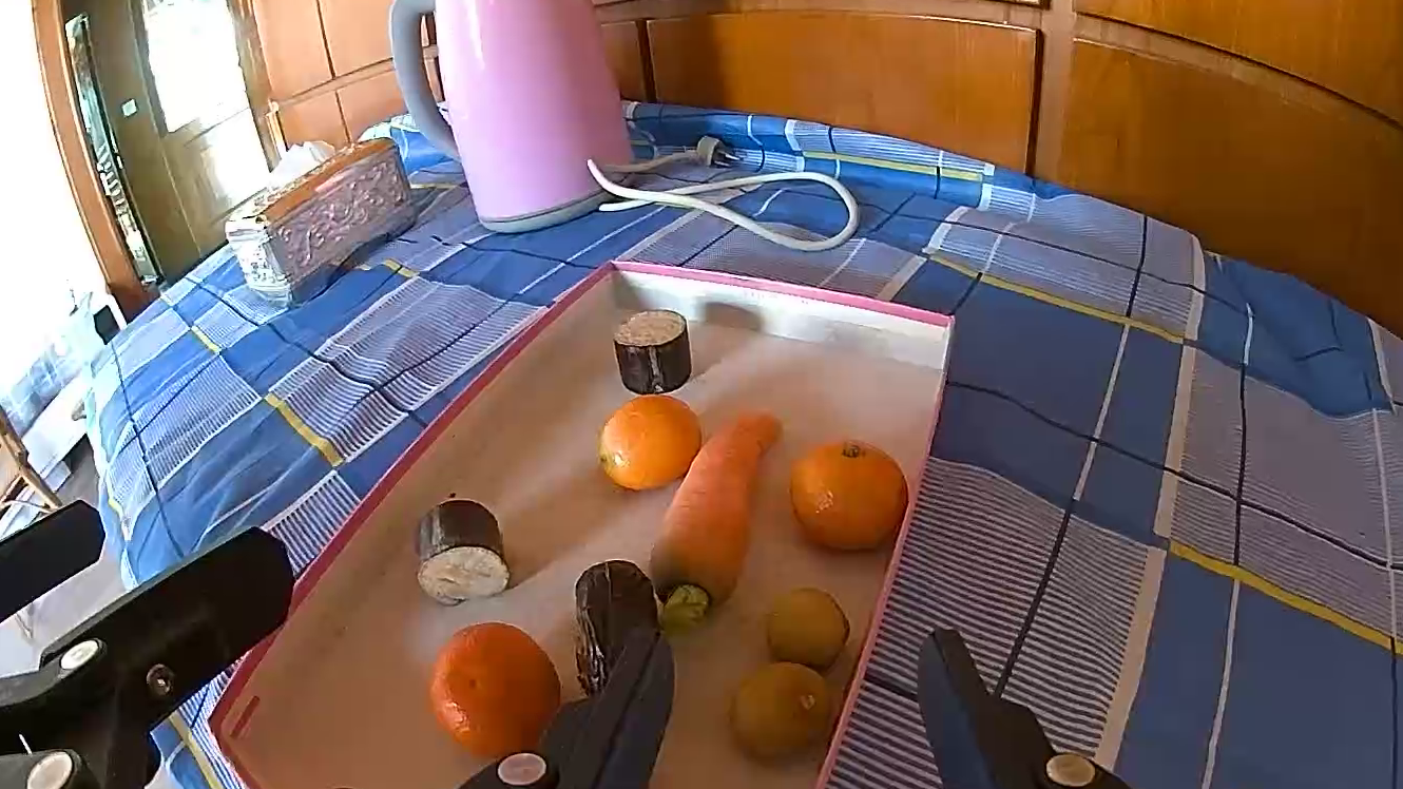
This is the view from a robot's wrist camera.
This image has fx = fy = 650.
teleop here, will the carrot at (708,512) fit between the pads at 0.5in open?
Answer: no
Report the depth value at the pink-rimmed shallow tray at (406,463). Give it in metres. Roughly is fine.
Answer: 0.23m
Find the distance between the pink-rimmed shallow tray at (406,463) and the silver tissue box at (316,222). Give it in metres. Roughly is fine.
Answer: 0.40m
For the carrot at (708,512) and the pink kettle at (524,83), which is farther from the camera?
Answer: the pink kettle
